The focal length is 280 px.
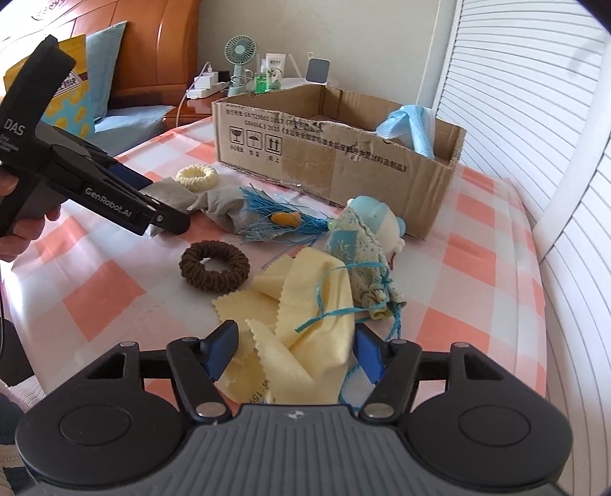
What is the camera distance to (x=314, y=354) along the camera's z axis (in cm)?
12.3

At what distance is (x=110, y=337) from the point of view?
151 mm

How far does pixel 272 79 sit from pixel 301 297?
0.76 metres

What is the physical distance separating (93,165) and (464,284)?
0.30 m

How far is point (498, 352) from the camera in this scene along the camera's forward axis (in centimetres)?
16.2

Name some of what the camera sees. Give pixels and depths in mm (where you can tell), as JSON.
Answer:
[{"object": "crumpled yellow cloth", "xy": [324, 343], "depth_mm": 125}, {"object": "blue cord", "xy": [325, 301]}]

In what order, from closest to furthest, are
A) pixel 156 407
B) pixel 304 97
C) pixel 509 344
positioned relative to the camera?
pixel 156 407
pixel 509 344
pixel 304 97

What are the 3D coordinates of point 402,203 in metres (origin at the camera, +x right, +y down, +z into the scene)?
(0.090, -0.049, 0.227)

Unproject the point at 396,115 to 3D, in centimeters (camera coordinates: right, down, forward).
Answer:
(13.4, -19.4, 32.7)

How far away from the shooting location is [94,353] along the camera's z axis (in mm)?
140

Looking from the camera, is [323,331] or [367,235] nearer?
[323,331]

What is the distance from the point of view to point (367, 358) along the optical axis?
10.6 centimetres

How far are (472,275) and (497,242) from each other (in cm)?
8.6

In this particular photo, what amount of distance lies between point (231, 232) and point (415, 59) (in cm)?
100.2

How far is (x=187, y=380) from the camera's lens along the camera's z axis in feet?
0.22

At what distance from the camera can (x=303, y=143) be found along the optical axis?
9.67 inches

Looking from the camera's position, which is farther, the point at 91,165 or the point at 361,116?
the point at 361,116

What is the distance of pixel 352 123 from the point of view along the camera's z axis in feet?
1.45
